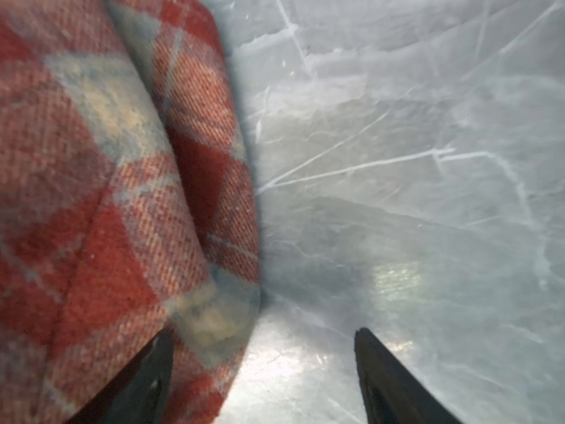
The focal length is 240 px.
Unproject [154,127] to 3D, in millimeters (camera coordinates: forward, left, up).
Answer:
(95, 54, 34)

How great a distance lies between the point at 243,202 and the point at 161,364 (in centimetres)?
7.0

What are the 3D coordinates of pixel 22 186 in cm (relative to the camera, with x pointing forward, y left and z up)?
(7.1, 8.5, 0.8)

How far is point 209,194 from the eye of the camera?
116 millimetres

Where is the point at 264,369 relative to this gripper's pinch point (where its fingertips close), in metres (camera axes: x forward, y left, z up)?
(0.032, 0.001, -0.030)

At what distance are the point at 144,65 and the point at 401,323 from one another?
0.563 ft

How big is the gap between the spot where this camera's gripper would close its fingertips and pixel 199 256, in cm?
4.2

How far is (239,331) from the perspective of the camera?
0.374 feet

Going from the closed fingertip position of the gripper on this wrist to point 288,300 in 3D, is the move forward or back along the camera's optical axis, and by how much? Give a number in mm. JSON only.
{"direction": "forward", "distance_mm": 31}

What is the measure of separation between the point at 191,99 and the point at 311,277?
0.339ft

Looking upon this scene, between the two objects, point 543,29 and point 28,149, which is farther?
point 543,29

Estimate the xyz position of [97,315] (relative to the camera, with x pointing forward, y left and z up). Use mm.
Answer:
(83, 68, -36)

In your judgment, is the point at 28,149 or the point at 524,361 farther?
the point at 524,361

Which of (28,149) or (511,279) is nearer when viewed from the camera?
(28,149)

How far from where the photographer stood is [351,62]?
0.400 feet

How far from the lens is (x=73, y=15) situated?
0.082 meters

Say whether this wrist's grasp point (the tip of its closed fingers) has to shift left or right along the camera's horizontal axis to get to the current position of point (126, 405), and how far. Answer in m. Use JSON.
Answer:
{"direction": "left", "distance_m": 0.033}

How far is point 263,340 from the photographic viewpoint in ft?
0.419

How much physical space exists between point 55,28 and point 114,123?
3.6 centimetres

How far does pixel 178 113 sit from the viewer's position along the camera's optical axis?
0.114 m

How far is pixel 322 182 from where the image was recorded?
124mm

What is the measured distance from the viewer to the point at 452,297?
11.8 cm

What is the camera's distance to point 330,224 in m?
0.124

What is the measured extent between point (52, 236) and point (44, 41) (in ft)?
0.212
